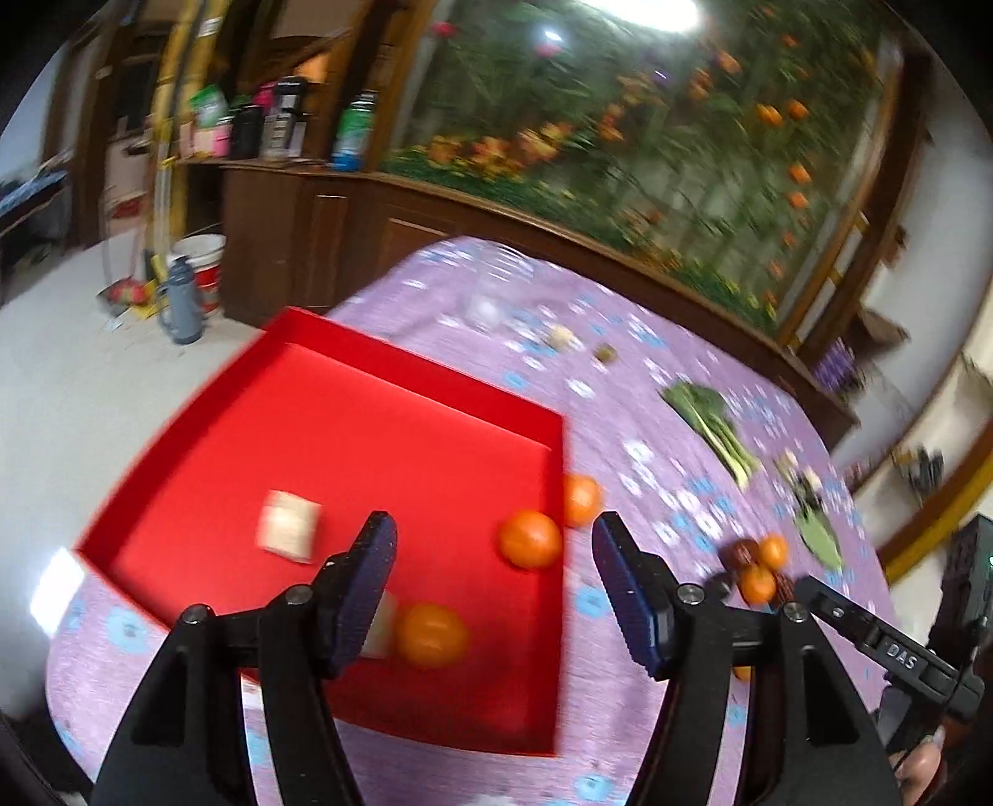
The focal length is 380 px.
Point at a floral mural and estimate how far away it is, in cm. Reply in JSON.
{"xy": [687, 135], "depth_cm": 94.3}
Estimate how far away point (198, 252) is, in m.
1.195
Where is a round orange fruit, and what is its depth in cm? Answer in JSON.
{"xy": [432, 636], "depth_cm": 14.4}
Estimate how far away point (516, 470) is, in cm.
27.7
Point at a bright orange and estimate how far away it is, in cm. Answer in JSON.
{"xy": [584, 499], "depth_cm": 24.2}
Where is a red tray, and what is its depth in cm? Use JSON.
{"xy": [332, 415], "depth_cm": 24.4}
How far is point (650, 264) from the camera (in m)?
1.250
